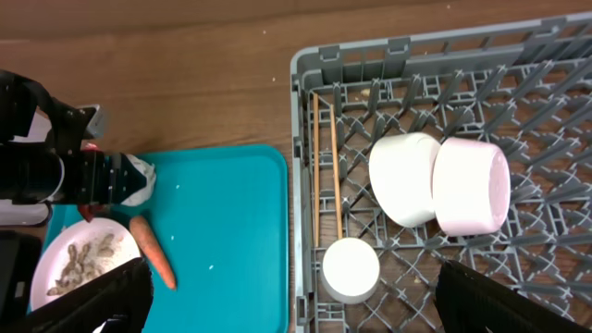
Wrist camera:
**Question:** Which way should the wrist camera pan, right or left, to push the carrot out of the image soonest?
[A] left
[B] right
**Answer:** [B] right

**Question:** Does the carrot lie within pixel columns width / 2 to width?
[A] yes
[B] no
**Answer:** [B] no

